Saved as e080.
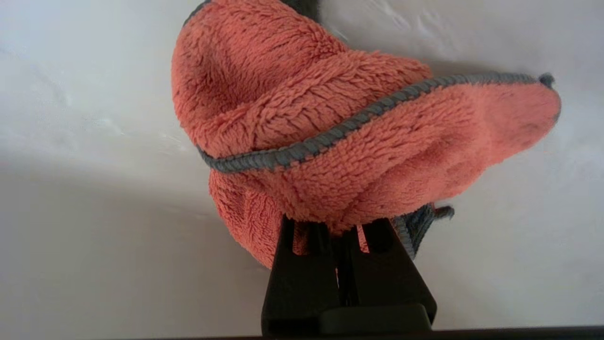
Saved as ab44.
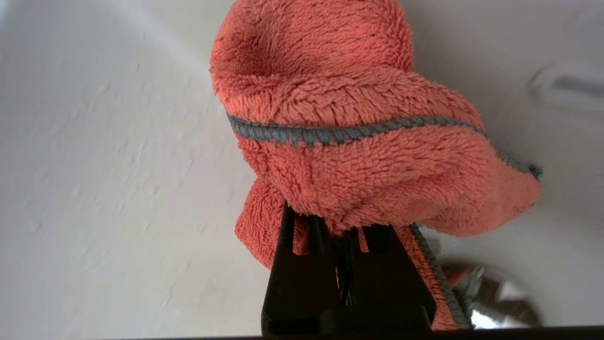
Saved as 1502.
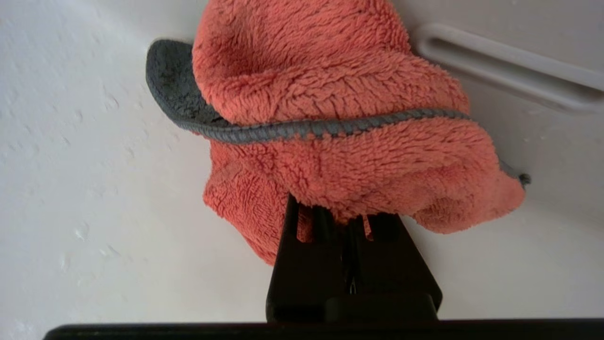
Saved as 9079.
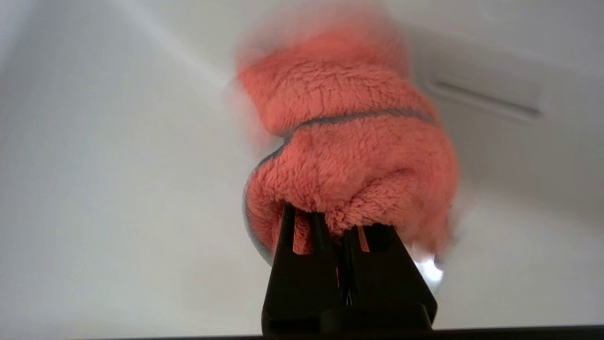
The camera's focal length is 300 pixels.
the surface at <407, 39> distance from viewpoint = 172 millimetres
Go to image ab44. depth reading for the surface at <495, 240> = 198 millimetres
